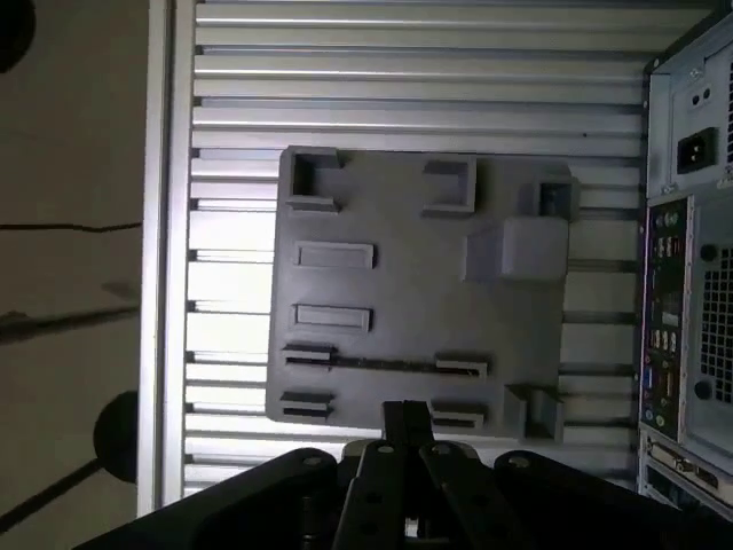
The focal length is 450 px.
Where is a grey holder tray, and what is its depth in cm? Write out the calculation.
Location: (420, 264)
Edges: (274, 281), (562, 302)
Size in the image = sqrt((562 - 274)**2 + (302 - 281)**2) = 289 px
Actual size ~ 21.4 cm
Depth = focal length * actual size / size in the image = 450 * 21.4 / 289 = 33.3 cm
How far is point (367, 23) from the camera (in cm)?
34.1
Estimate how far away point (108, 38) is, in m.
1.123
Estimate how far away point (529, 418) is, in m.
0.318
